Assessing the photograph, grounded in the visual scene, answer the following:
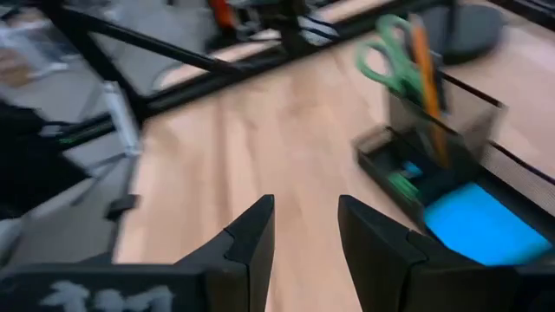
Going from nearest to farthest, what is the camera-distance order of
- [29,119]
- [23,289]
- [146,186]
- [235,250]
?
[23,289] < [235,250] < [146,186] < [29,119]

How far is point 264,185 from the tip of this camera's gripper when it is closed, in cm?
29.4

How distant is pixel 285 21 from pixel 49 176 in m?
2.047

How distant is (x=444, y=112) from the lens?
289 millimetres

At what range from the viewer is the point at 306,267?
30.8 centimetres

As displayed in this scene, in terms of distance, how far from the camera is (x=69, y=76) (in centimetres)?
339.9

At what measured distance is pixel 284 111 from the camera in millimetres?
491

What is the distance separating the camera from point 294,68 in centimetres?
57.0

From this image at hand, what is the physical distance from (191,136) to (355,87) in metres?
0.311

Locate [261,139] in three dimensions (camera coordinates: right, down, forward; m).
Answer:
(-0.028, -0.028, 0.463)

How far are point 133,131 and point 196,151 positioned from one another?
0.163 metres

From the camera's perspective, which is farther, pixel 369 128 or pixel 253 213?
pixel 369 128

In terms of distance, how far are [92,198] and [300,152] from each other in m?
1.911

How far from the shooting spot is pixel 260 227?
75 millimetres

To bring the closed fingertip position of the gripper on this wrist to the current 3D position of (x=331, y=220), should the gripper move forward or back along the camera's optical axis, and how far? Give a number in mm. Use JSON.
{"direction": "forward", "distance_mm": 226}

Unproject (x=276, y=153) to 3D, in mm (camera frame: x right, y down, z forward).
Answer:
(-4, -5, 433)

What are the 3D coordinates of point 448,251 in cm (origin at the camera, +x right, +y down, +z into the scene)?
(3.8, 2.1, 6.3)

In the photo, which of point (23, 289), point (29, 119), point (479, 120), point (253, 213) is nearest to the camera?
point (23, 289)

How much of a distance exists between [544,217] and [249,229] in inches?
12.53

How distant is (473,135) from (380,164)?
113 mm

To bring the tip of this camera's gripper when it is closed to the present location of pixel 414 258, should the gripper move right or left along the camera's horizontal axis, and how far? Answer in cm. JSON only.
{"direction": "right", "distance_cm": 1.8}

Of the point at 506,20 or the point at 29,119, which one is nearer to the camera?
the point at 506,20

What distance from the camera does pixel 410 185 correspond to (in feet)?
1.062

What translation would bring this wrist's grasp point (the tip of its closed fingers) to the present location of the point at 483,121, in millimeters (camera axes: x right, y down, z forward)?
(183, -52, 152)

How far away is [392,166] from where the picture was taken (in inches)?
13.89

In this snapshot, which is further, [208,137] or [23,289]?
[208,137]

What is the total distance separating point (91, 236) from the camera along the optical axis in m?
1.603
